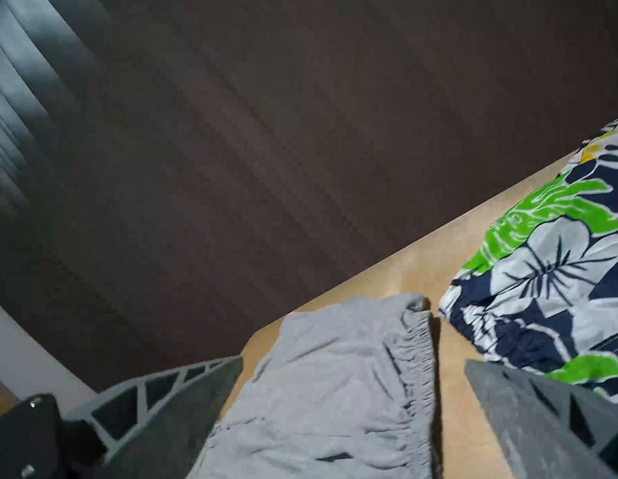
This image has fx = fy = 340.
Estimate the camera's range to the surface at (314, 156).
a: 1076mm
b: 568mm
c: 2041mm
a
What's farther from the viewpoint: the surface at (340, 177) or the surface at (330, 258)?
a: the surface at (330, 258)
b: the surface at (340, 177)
a
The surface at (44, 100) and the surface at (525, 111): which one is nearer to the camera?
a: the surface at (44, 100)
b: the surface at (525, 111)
b
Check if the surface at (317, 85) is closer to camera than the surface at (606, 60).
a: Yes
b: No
b
